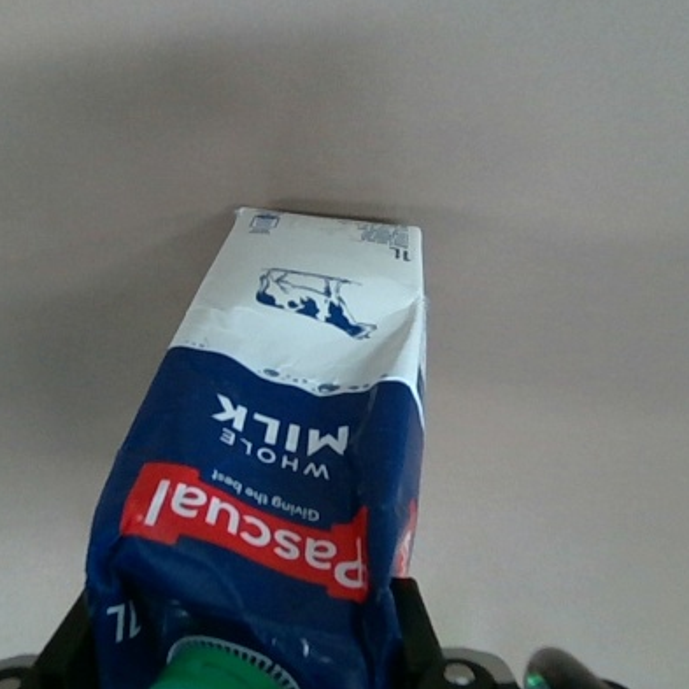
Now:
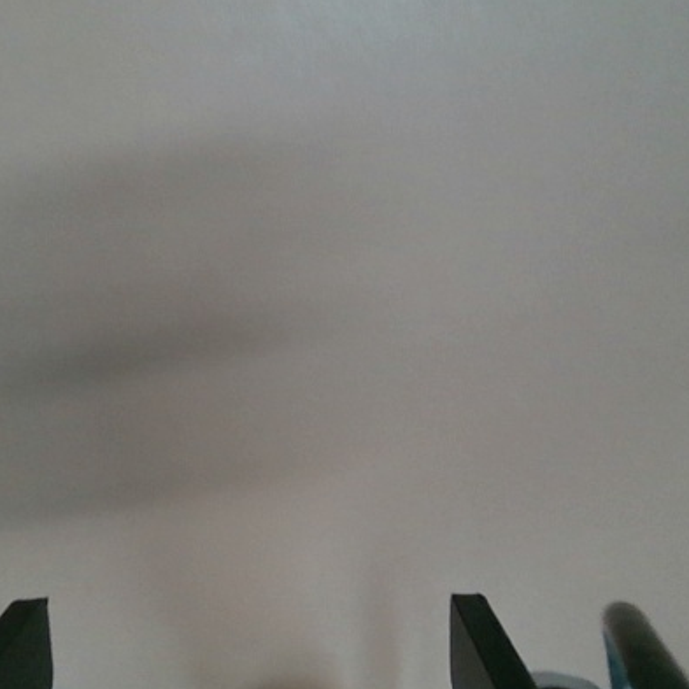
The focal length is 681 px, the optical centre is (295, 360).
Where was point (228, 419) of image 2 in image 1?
hidden
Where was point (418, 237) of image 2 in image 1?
[624, 40]
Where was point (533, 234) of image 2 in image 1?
out of view
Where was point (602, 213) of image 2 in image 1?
out of view
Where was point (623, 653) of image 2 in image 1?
on the gripper
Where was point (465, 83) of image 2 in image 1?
out of view
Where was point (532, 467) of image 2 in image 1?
out of view
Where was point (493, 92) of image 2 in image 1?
out of view
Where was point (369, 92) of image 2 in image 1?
out of view
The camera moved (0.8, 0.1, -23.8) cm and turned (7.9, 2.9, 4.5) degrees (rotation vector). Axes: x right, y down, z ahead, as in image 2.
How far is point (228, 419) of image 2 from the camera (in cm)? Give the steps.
In image 1: hidden, so can't triangulate
Estimated depth ≈ 55.7 cm
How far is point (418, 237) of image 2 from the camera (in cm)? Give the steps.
In image 1: (624, 40)
Lens distortion: small
With the camera's turn undone = (624, 40) rotated by (-7.9, -2.9, -4.5) degrees = (546, 132)
Parallax in x = 546 - 418 = 128 px
Pixels from centre = 546 - 295 = 251 px
Depth = (focal length × move right - pixels from centre × move ahead) / parallax = (681 × 0.8 - 251 × (-23.8)) / 128 = (544.8 - (-5973.8)) / 128 = 6518.6 / 128 = 50.9 cm
